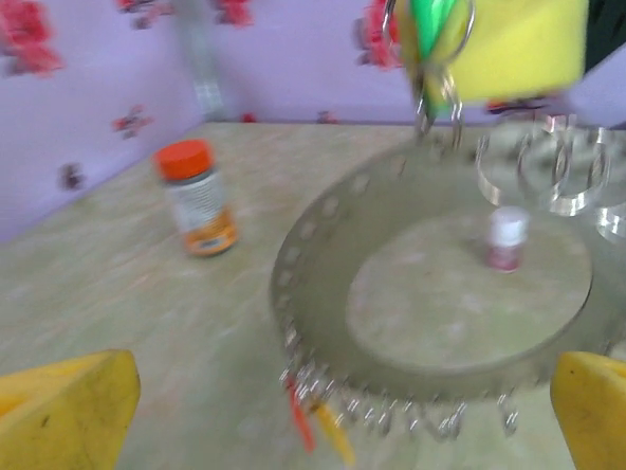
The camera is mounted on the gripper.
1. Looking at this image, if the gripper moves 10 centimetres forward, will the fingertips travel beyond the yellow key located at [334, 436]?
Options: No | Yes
Yes
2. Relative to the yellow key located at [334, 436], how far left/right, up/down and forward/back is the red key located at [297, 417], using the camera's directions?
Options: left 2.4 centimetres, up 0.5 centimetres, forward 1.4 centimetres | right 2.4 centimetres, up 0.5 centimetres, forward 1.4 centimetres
left 2.4 centimetres, up 0.5 centimetres, forward 1.4 centimetres
